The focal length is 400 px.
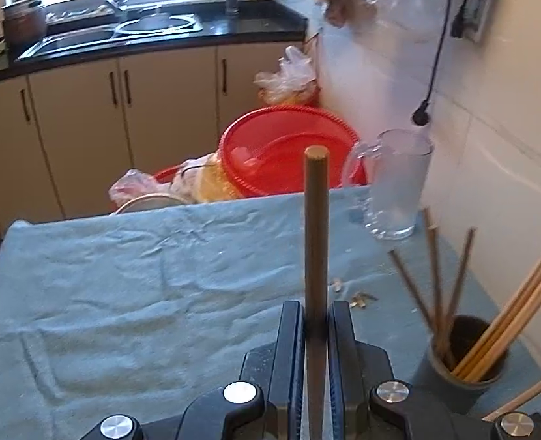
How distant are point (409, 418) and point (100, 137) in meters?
1.609

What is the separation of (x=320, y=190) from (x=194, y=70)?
1.451 meters

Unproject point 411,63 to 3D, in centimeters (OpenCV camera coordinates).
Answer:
(30.1, -34.1, 78.4)

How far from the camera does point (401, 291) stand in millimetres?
511

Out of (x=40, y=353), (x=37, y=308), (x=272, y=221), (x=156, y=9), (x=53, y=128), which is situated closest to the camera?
(x=40, y=353)

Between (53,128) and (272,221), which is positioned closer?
(272,221)

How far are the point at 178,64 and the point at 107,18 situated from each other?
24.21 inches

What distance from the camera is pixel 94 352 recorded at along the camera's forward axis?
0.422 m

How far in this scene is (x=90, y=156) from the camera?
1509 millimetres

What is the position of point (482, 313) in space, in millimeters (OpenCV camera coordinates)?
(282, 128, 474)

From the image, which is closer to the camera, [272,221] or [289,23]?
[272,221]

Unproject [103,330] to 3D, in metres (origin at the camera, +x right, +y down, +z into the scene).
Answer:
(-0.207, 0.134, 0.449)

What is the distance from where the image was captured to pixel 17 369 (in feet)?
1.273

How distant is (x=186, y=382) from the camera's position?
40.1cm

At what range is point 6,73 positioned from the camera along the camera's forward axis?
1.208 m

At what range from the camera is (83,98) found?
135.8 cm

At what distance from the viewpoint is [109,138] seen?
58.38 inches

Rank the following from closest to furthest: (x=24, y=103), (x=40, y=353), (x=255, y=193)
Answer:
(x=40, y=353), (x=255, y=193), (x=24, y=103)

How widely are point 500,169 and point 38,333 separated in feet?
2.395

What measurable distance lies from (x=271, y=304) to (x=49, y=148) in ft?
4.458

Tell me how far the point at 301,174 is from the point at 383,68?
1.120 ft

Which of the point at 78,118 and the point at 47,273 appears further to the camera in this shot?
the point at 78,118

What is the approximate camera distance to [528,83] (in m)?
0.484
